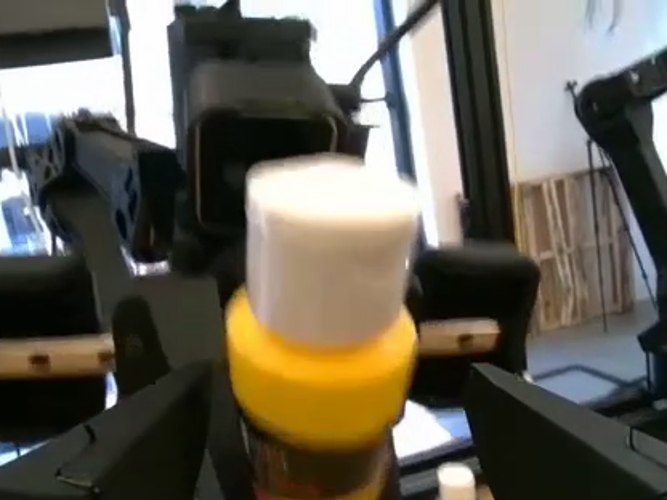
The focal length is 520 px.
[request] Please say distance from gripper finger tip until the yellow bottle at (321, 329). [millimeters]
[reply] 36
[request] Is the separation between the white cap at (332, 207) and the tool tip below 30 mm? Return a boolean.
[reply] false
